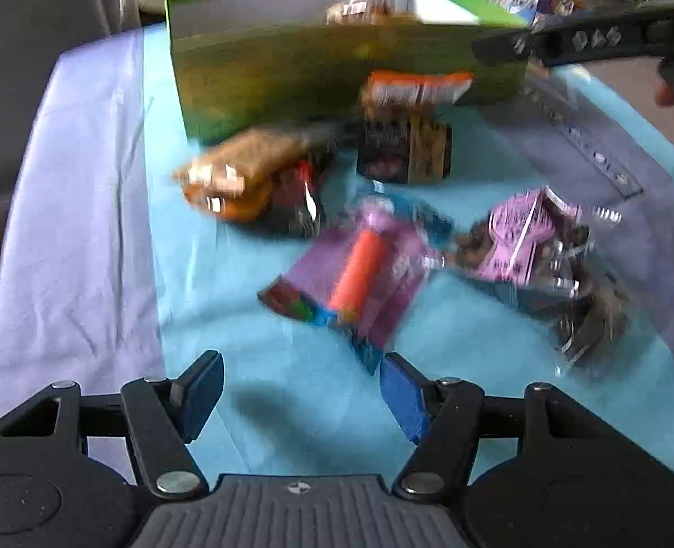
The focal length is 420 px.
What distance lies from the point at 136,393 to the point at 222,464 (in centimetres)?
6.9

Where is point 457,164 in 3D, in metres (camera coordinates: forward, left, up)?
(0.257, -0.079, 0.070)

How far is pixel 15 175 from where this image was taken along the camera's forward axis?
2.254 ft

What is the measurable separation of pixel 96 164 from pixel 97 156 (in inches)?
0.41

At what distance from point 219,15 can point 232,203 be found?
0.285 meters

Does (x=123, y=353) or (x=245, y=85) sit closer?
(x=123, y=353)

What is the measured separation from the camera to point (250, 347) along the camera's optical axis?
0.174 meters

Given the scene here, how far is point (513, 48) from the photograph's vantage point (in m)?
0.179

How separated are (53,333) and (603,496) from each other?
0.705 feet

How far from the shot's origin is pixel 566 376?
171 mm

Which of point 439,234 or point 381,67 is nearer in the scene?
point 439,234

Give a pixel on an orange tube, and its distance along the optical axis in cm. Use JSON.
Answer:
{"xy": [355, 275], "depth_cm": 18.3}

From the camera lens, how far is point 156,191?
8.97 inches

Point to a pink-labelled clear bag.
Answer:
(533, 247)

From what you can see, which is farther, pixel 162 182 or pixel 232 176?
pixel 162 182

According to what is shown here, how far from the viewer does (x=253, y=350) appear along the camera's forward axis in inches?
6.80

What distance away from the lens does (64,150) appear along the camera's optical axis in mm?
252

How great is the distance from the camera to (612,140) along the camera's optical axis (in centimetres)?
30.2

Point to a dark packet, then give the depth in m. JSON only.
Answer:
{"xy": [405, 146], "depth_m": 0.228}

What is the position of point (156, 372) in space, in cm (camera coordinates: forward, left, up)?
(16.2, 7.6, -4.2)

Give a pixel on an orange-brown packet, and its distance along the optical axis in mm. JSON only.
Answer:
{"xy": [244, 169], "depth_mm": 199}
